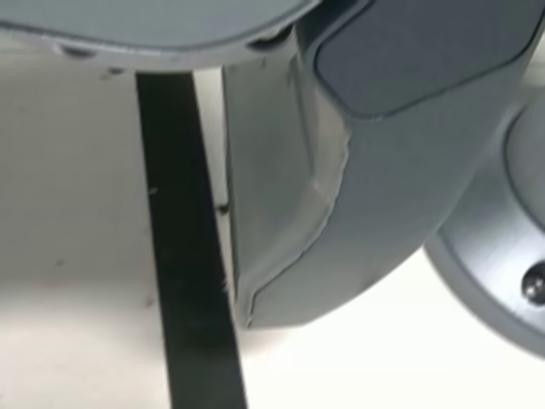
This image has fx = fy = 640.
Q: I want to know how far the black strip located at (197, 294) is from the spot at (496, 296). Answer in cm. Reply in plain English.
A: Straight-line distance, the black strip located at (197, 294) to the spot at (496, 296): 9cm.
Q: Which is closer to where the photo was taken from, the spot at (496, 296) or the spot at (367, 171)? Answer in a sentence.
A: When the spot at (496, 296) and the spot at (367, 171) are compared by distance to the camera, the closer is the spot at (367, 171).
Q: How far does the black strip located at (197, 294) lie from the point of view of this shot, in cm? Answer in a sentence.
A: The black strip located at (197, 294) sits 18cm from the camera.
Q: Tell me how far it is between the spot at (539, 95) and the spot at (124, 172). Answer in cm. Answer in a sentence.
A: In the real scene, the spot at (539, 95) and the spot at (124, 172) are separated by 13cm, point to point.
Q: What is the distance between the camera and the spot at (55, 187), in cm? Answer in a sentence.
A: The depth of the spot at (55, 187) is 19cm.
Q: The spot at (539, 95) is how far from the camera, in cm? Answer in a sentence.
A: As far as I can tell, the spot at (539, 95) is 19cm from the camera.
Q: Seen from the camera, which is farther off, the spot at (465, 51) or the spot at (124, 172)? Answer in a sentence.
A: From the camera's viewpoint, the farther of the spot at (465, 51) and the spot at (124, 172) is the spot at (124, 172).
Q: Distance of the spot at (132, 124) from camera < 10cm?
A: no
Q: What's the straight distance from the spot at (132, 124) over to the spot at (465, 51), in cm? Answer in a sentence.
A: Measured point to point, the spot at (132, 124) and the spot at (465, 51) are 15cm apart.
